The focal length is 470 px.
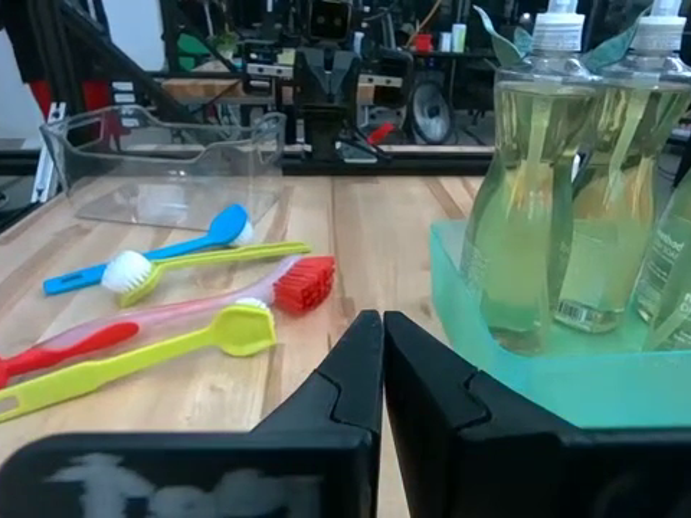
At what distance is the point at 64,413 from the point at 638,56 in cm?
43.2

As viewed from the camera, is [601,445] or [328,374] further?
[328,374]

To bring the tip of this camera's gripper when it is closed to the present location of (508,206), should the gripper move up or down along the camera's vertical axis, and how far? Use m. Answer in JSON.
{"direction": "up", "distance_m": 0.052}

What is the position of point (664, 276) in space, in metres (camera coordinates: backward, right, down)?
(-0.323, 0.223, 0.013)

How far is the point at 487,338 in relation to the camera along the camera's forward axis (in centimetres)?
26.1

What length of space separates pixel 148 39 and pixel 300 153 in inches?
116.88

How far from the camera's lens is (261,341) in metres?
0.338

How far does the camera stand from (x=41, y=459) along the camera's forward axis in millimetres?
33

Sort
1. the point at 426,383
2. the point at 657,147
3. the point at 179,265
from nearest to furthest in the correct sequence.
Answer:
the point at 426,383
the point at 657,147
the point at 179,265

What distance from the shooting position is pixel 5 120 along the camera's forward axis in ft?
11.133

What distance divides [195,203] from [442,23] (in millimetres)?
4980

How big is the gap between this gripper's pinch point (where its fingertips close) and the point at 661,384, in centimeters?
21.5

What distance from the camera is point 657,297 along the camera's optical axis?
32.6 cm

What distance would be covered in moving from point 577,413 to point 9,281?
0.477 meters

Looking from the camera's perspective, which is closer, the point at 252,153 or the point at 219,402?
the point at 219,402

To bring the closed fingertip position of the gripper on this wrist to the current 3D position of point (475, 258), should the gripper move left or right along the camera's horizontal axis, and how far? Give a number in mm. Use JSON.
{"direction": "right", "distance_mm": 79}

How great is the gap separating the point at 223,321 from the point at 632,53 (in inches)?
12.98

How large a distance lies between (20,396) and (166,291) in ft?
0.494

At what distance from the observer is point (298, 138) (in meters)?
0.745

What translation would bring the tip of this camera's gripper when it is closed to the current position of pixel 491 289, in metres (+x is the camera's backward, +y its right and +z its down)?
(-0.212, 0.089, 0.003)

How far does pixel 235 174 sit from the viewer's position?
1.645 feet

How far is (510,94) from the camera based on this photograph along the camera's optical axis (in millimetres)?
278

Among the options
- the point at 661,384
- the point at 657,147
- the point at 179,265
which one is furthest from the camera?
the point at 179,265

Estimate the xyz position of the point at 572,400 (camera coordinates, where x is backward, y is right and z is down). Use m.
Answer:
(-0.250, 0.122, 0.076)

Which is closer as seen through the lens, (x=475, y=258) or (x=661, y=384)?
(x=661, y=384)

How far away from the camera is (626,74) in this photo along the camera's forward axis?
0.991ft

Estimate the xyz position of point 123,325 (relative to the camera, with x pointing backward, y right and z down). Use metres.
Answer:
(-0.346, -0.164, 0.049)
